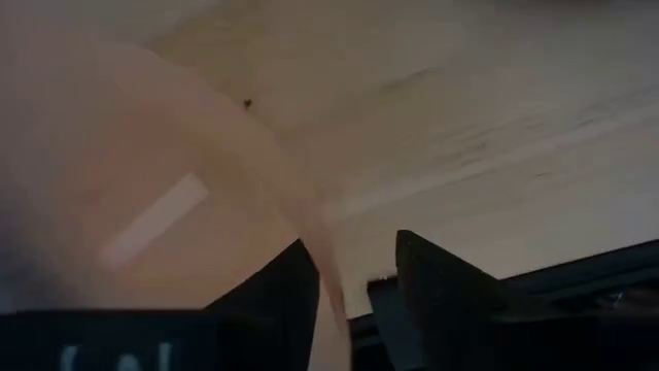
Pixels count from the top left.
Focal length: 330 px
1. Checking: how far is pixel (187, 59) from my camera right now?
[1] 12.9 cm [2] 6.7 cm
1
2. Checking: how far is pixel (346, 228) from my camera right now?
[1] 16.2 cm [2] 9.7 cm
1
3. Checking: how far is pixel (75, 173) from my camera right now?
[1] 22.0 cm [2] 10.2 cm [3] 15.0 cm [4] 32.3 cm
3
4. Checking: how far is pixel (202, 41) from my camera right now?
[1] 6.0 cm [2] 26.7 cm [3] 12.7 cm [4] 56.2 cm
3
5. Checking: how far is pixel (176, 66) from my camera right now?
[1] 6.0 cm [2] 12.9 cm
2
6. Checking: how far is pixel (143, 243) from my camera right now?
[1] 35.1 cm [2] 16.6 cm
2
